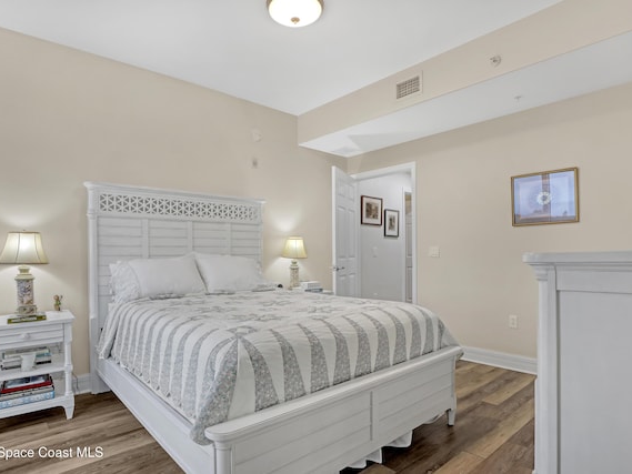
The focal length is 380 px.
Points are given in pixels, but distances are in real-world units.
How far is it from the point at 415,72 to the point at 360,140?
3.90ft

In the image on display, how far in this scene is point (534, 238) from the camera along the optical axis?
354cm

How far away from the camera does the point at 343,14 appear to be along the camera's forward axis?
2.70 meters

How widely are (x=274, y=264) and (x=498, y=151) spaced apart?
2.62m

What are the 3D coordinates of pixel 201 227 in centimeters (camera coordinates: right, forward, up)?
(-112, 369, 10)

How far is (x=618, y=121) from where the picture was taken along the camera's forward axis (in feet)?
10.2

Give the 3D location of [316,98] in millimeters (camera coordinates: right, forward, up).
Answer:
(-3, 4153, 1513)

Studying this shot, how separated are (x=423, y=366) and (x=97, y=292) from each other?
100 inches

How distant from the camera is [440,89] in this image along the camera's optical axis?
3.23 meters

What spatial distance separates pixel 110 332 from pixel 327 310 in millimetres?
1590

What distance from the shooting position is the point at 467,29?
2.87 metres

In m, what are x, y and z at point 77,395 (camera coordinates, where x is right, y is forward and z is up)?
(-1.88, 2.96, -1.25)

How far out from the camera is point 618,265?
2.75ft

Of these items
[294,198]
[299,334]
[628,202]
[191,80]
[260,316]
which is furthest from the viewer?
[294,198]

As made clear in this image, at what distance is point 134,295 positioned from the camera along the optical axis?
9.09ft

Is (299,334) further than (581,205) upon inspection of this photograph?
No

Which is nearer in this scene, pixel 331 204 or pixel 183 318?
pixel 183 318

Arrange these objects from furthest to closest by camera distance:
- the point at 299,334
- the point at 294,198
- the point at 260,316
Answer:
the point at 294,198, the point at 260,316, the point at 299,334

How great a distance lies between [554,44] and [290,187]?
113 inches

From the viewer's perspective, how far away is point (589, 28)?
2462 mm

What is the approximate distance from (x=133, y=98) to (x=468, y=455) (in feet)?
12.3

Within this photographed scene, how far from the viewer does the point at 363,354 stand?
198 centimetres

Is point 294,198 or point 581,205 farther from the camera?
point 294,198
